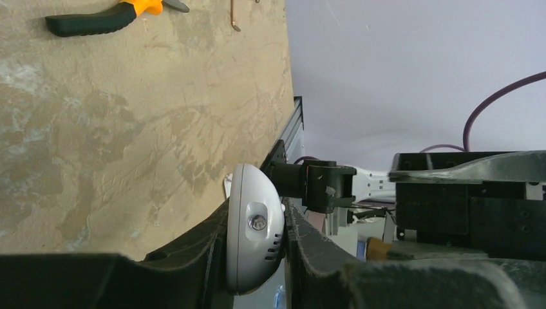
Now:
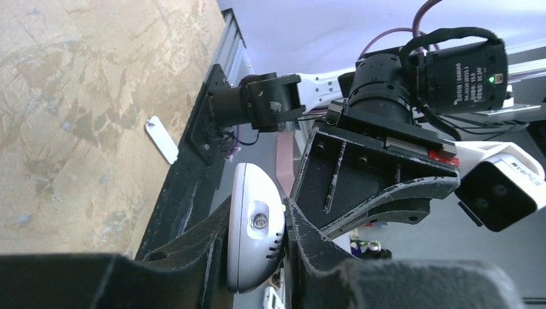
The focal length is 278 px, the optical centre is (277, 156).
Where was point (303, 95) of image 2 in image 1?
[356, 187]
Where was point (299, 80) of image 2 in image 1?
[355, 173]
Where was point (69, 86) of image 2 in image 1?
[191, 138]
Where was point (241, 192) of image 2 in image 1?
moved
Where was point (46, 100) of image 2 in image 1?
[176, 145]
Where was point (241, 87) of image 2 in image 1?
[300, 165]
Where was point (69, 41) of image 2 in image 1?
[201, 105]
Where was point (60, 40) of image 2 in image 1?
[197, 104]
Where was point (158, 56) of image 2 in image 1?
[246, 125]
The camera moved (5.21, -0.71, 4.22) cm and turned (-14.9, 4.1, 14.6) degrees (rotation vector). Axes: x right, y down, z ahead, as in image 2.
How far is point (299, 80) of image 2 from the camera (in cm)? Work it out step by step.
In image 1: (355, 173)
Lens distortion: small
Corrected for the turn = (355, 173) rotated by (14.9, -4.1, -14.6) degrees = (328, 83)
Parallax in x = 328 - 299 = 29 px
Pixels from centre = 328 - 277 = 51 px
Depth = (focal length * move right - pixels from centre * move ahead) / parallax = (278 * 5.21 - 51 * 4.22) / 29 = (1448.38 - 215.22) / 29 = 1233.16 / 29 = 42.5 cm
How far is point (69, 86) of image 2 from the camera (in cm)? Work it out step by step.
In image 1: (191, 138)
Lens distortion: small
Corrected for the turn = (191, 138) rotated by (14.9, -4.1, -14.6) degrees = (153, 89)
Parallax in x = 153 - 69 = 84 px
Pixels from centre = 153 - 277 = -124 px
Depth = (focal length * move right - pixels from centre * move ahead) / parallax = (278 * 5.21 - (-124) * 4.22) / 84 = (1448.38 - (-523.28)) / 84 = 1971.66 / 84 = 23.5 cm
